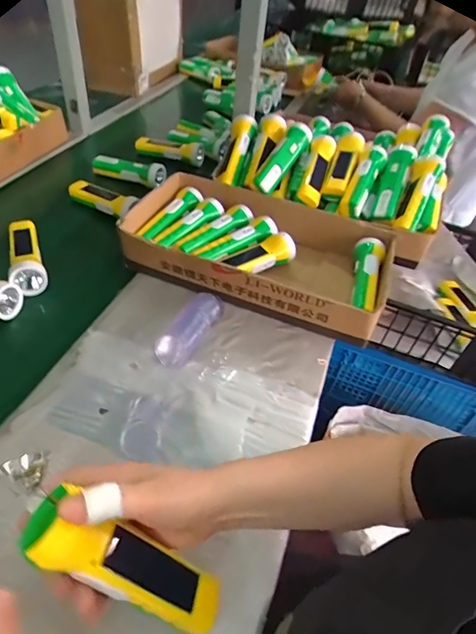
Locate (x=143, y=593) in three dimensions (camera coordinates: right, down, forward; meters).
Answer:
(-0.068, 0.199, 0.295)

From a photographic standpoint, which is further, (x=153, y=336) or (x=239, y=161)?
(x=239, y=161)

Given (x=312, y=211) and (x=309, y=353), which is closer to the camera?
(x=309, y=353)

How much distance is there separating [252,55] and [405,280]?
59.2 centimetres

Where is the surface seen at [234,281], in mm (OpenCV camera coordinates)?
(-6, -52, 600)

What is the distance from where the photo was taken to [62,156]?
1038 millimetres

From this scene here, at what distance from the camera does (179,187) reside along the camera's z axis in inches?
30.20

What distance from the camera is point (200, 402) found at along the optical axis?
516mm

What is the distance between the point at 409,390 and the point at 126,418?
66.6cm

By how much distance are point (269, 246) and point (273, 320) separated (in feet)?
0.455

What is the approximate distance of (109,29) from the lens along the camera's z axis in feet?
3.715

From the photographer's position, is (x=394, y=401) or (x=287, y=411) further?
(x=394, y=401)

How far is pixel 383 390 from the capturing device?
3.079 feet

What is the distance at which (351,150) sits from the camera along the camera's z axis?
2.576 feet

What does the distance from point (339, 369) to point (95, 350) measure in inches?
23.21

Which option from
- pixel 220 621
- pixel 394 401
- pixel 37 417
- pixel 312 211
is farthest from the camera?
pixel 394 401

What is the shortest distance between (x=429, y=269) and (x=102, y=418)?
2.957 ft

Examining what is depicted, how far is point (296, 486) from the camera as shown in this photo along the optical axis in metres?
0.352

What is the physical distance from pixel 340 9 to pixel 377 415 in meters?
1.666

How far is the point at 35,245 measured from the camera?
0.673 m

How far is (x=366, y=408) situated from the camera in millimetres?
889

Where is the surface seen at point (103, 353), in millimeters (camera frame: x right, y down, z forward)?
(-184, 50, 554)

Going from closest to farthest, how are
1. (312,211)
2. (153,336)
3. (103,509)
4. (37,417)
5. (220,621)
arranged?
(103,509) → (220,621) → (37,417) → (153,336) → (312,211)
